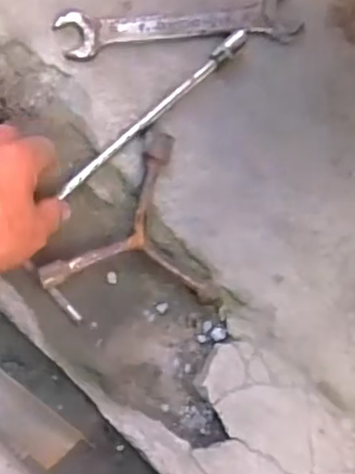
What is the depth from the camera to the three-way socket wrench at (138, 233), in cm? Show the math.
Opposite edges: (41, 286), (219, 286)
Real span across the view: about 14.8 cm
Span in the image = 219 - 41 = 178 px
Focal length: about 620 px
Depth = focal length * real span / span in the image = 620 * 14.8 / 178 = 51.6 cm
